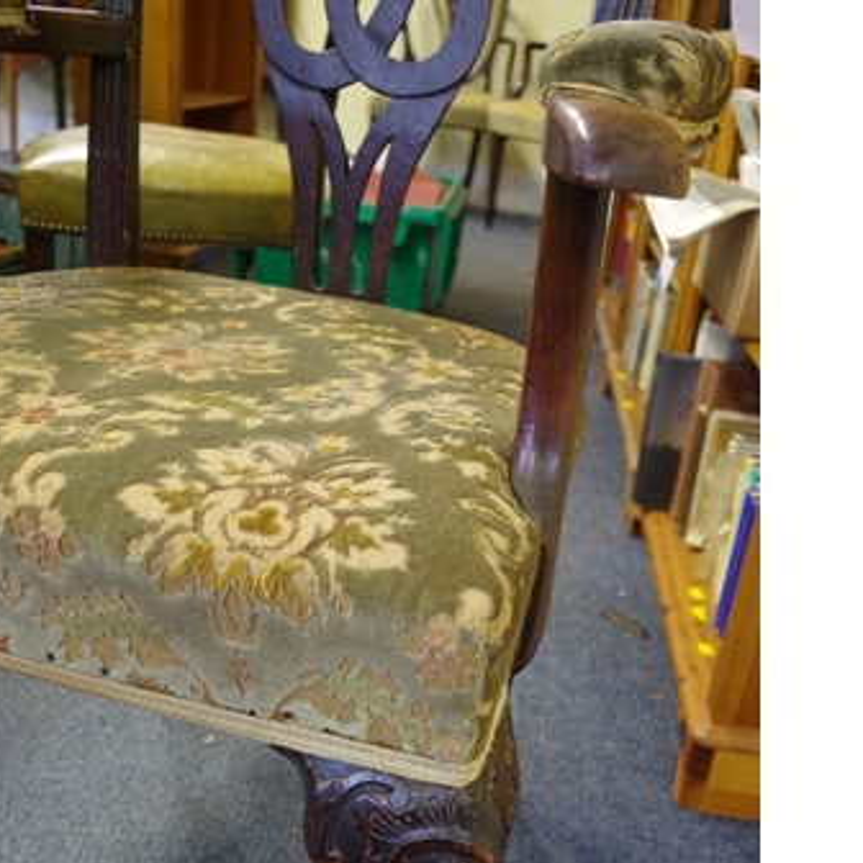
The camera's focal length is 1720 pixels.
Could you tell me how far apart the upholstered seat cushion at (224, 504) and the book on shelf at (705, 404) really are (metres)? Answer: about 1.451 m
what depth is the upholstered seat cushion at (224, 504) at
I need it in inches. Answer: about 50.4 in
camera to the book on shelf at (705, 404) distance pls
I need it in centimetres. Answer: about 256.1 cm
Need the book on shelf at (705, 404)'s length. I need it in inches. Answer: about 9.8 in
